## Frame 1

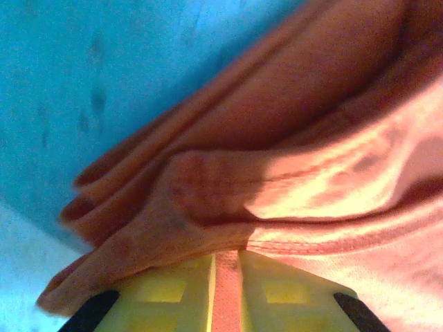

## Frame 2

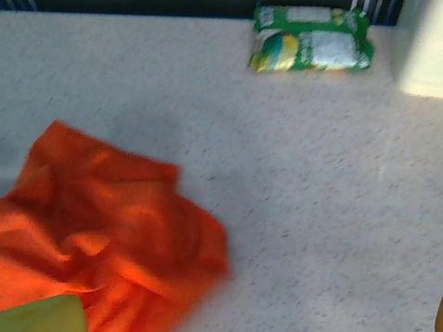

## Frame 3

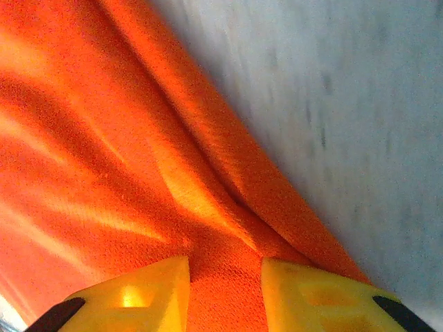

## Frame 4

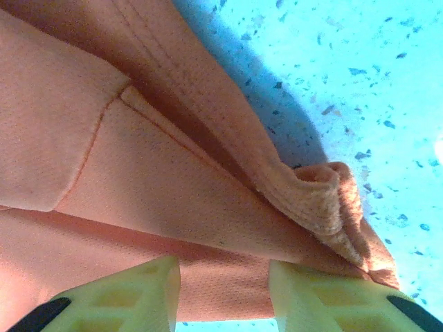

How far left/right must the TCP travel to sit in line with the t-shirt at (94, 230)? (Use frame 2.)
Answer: Estimate: 138 mm to the left.
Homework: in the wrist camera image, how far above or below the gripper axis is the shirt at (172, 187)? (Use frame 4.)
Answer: It's 34 mm up.
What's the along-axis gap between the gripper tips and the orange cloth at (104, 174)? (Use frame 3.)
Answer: Something like 16 mm.
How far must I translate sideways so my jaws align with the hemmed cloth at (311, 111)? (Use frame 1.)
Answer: Best guess: 25 mm to the right.
